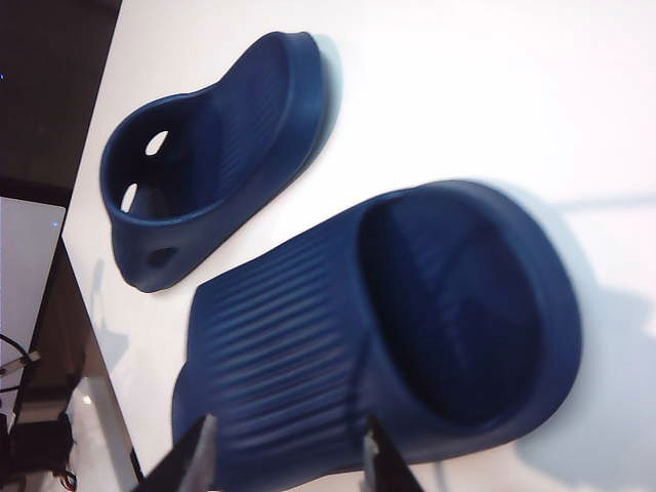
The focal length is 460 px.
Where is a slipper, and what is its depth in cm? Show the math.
Position in the image: (420, 312)
Edges: (179, 378), (572, 291)
Span in the image = √((572 − 179)² + (378 − 291)²) = 403 px
Real span ≈ 16.0 cm
Distance = focal length × real span / span in the image = 460 × 16.0 / 403 = 18.3 cm
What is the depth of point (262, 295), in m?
0.197
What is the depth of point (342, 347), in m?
0.172
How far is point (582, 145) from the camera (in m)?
0.172
